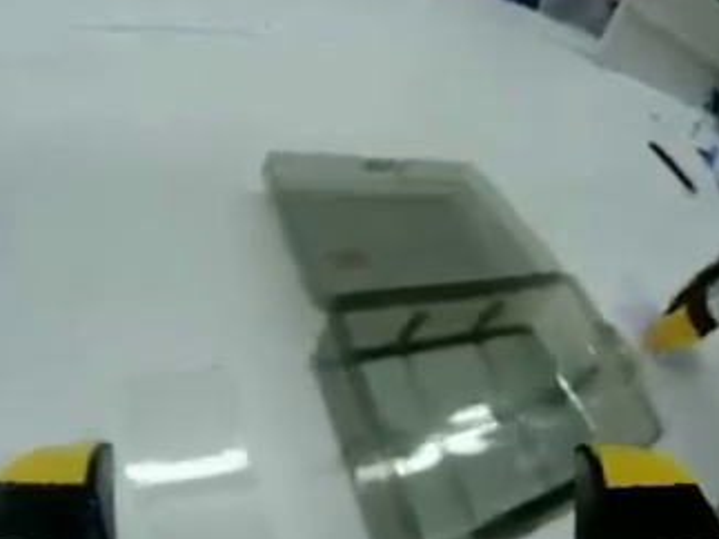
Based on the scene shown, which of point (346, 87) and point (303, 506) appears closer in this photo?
point (303, 506)

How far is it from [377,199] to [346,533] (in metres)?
0.204

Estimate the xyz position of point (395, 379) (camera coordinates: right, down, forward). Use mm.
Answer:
(19, 57, 240)

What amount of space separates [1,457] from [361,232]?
223 millimetres

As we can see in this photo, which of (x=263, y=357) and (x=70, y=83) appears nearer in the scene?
(x=263, y=357)

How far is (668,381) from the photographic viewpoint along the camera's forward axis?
30.8 cm

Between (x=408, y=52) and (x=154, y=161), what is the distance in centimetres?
39.4

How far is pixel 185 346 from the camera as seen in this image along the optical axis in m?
0.215

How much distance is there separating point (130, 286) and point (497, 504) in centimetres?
21.7

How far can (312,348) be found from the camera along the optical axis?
0.782ft

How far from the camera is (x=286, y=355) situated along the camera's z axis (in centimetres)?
23.1

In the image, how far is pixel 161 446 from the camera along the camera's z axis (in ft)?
0.591

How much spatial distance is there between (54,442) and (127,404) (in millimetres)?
39

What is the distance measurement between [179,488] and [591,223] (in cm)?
40.8

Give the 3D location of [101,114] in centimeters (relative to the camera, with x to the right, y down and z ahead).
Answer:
(-19.3, -11.5, 30.3)

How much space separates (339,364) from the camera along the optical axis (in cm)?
19.6

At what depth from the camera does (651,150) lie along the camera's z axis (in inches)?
26.07

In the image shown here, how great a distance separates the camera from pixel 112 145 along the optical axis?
28.6cm

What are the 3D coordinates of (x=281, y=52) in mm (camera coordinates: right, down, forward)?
(-79, -224, 449)

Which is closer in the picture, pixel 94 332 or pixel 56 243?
pixel 94 332

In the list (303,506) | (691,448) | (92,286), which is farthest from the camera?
(691,448)

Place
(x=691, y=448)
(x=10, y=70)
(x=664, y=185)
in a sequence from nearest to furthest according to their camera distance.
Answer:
1. (x=691, y=448)
2. (x=10, y=70)
3. (x=664, y=185)

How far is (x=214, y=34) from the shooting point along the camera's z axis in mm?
440
